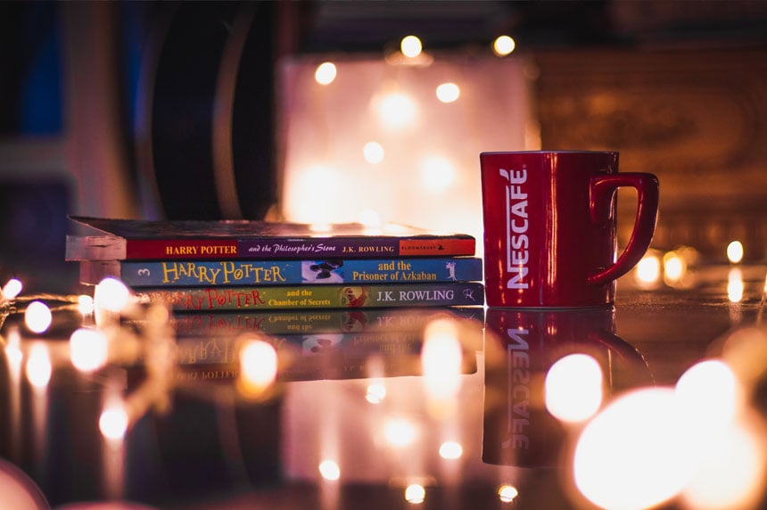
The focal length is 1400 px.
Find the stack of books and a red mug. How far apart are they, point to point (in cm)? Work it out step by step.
Stack of books: pixel (279, 263), depth ≈ 76.2 cm
Red mug: pixel (558, 227), depth ≈ 79.5 cm
Difference in the image plane ≈ 15.7 cm
Depth difference = 79.5 - 76.2 = 3.3 cm
Straight-line distance = √(difference in the image plane² + depth difference²) = √(15.7² + 3.3²) = 16.0 cm
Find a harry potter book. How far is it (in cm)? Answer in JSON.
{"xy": [254, 241], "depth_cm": 76.2}
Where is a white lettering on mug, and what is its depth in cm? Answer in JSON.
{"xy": [516, 228], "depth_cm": 80.1}
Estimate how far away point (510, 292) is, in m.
0.81
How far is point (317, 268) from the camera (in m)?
0.77
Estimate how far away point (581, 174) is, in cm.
79.8
